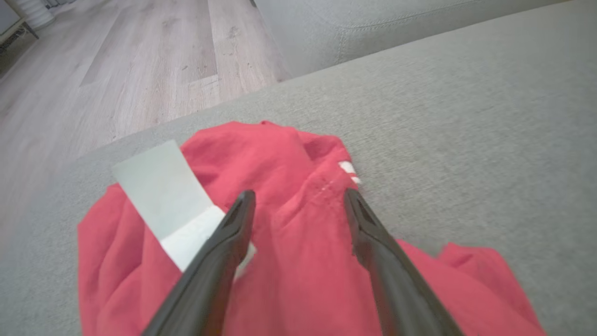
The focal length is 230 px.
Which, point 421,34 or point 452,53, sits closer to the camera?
point 452,53

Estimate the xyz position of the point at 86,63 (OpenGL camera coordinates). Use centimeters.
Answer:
(-122.0, 66.2, -124.1)

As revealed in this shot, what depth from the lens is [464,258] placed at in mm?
114

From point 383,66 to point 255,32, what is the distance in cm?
112.9

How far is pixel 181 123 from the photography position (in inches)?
9.67

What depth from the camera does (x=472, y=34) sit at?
0.843 ft

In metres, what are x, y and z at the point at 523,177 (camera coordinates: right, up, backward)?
(0.146, 0.001, -0.143)

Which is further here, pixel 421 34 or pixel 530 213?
pixel 421 34

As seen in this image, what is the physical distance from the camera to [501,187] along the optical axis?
0.14 meters

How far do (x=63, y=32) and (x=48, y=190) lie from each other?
7.922 ft

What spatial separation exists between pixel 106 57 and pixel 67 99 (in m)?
0.36

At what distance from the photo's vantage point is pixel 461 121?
0.18 metres

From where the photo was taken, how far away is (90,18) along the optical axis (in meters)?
1.72

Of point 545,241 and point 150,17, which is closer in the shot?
point 545,241

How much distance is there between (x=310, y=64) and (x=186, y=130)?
1.126 feet

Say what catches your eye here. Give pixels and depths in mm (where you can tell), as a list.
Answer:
- white strip (161,186)
- wooden floor (140,70): 1091 mm

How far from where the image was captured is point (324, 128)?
195 mm

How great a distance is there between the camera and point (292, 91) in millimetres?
239
